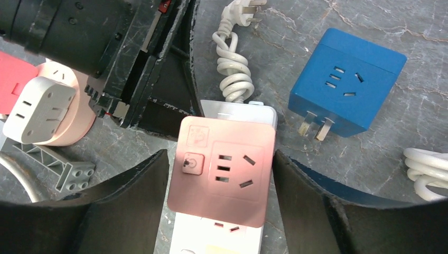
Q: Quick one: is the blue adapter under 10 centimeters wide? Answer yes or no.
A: yes
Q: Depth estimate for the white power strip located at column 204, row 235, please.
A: I'd estimate 19.8 centimeters.
